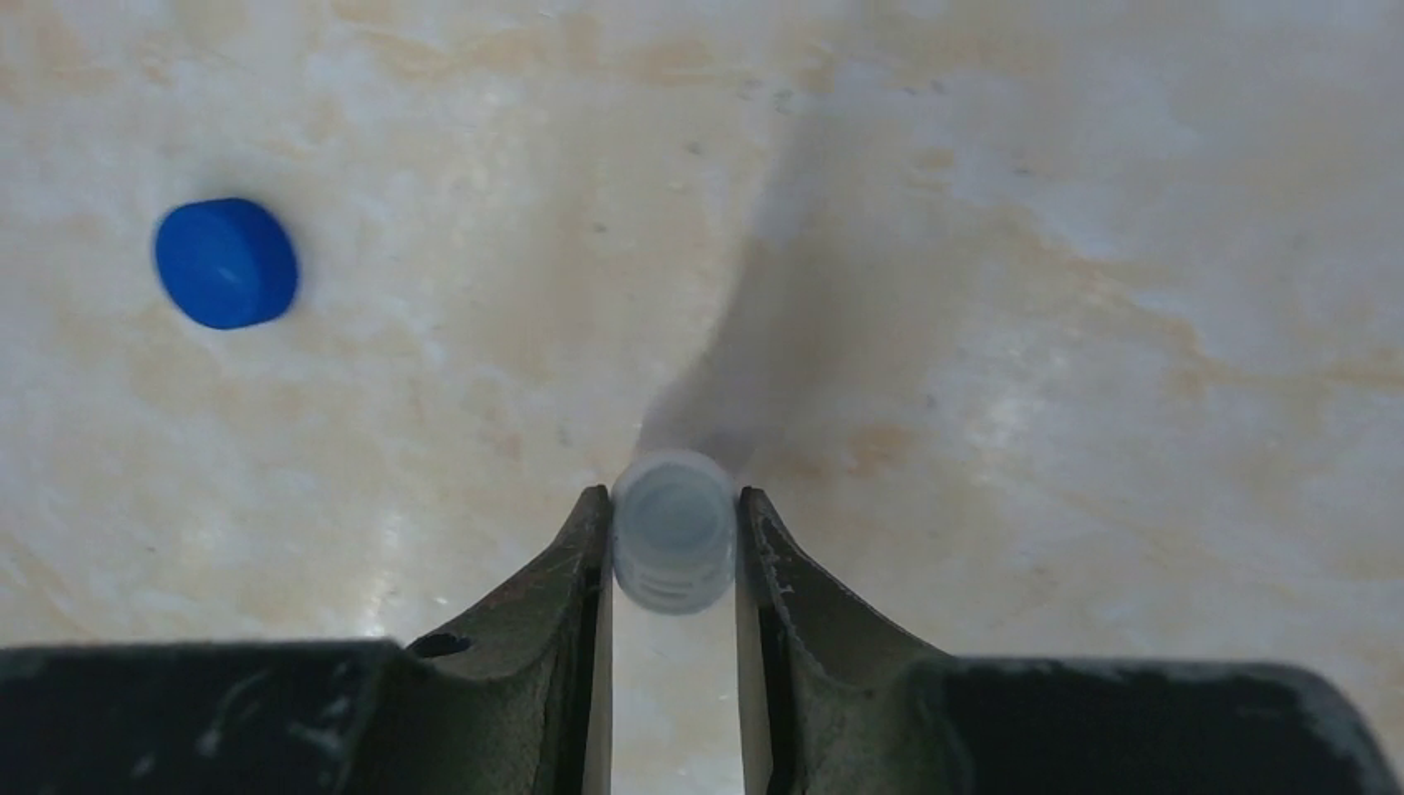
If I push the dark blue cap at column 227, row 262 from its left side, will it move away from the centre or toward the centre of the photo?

toward the centre

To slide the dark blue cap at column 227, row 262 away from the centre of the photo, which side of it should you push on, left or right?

right

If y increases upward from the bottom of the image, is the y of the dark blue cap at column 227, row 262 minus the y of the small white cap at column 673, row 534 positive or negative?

positive

